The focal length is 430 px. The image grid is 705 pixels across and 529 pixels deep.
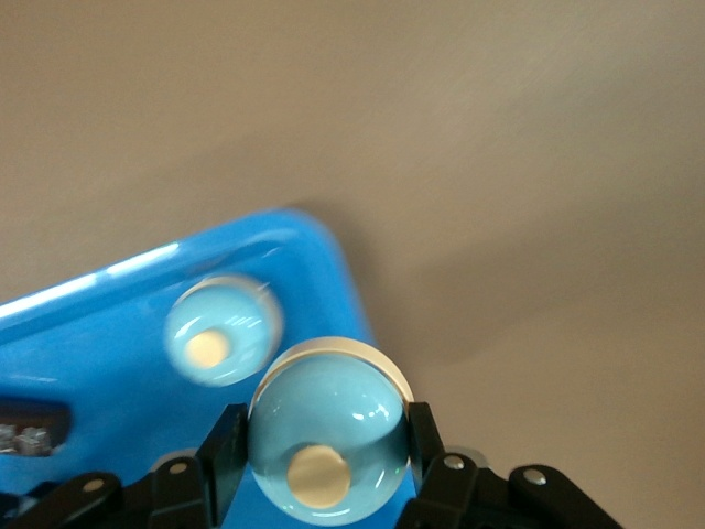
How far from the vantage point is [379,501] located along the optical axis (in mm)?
139

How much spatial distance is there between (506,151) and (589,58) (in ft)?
0.22

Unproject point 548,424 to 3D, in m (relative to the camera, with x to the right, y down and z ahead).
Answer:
(0.127, 0.104, 0.278)

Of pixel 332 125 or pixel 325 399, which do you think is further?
pixel 332 125

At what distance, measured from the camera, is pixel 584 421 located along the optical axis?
277 mm

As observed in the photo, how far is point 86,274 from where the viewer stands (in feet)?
0.86

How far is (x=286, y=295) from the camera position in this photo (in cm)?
26.1

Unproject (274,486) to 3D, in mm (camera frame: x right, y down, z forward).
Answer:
(-26, 71, 137)

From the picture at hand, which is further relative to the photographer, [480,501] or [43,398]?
[43,398]

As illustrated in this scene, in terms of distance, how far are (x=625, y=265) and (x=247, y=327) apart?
227 mm

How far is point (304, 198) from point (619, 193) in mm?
187

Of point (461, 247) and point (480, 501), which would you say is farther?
point (461, 247)

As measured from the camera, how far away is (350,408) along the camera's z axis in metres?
0.14

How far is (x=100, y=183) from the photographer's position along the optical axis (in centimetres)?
25.3

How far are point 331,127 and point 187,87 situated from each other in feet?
0.28

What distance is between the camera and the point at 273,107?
9.63 inches

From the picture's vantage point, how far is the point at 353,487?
0.13 meters
